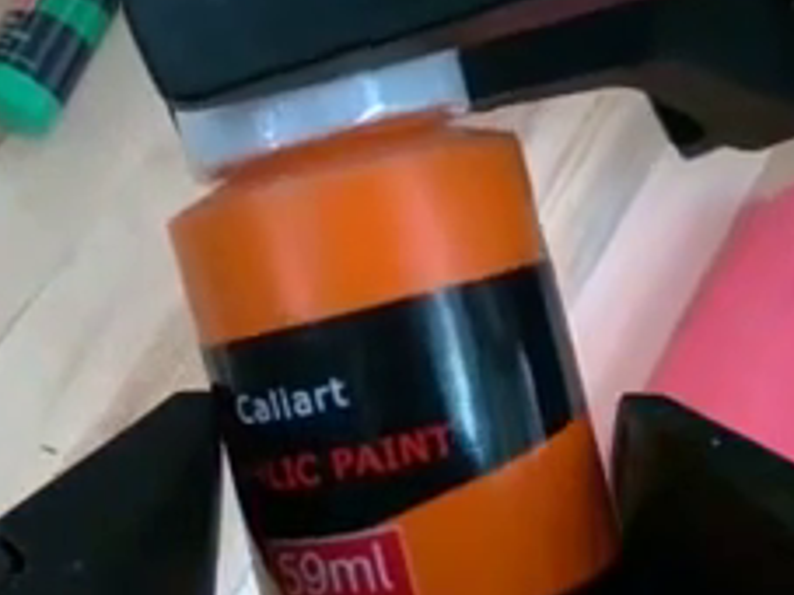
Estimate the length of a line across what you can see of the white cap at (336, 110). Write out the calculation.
True size ≈ 2.4 cm
Endpoints: (182, 146), (462, 81)
Size in pixels = √((462 - 182)² + (146 - 81)²) = 287 px
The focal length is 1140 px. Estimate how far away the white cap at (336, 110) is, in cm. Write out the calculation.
Depth = focal length · true size / size in pixels = 1140 · 2.4 / 287 = 9.5 cm
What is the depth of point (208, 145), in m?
0.095
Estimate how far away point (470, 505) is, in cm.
8.8
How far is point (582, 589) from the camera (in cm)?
9.2
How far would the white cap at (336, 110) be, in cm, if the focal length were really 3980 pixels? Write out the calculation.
Depth = focal length · true size / size in pixels = 3980 · 2.4 / 287 = 33.3 cm
